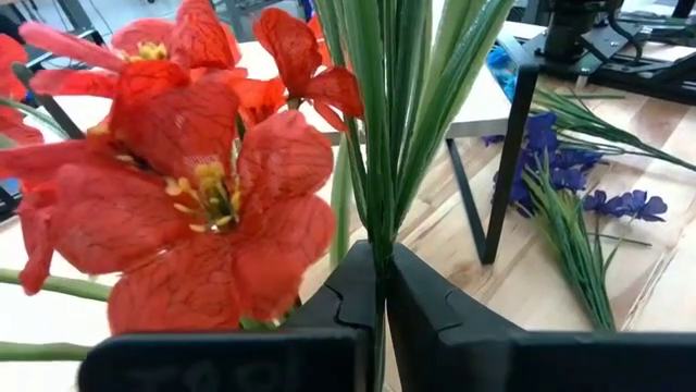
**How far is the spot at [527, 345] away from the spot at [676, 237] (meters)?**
About 0.386 meters.

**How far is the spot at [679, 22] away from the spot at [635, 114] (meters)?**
About 2.160 meters.

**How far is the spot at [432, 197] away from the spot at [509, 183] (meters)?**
About 0.141 meters.

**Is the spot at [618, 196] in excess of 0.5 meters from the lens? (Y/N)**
N.

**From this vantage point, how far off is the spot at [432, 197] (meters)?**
Depth: 0.387 meters.

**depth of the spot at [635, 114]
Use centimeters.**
It's 44.7 centimeters away.

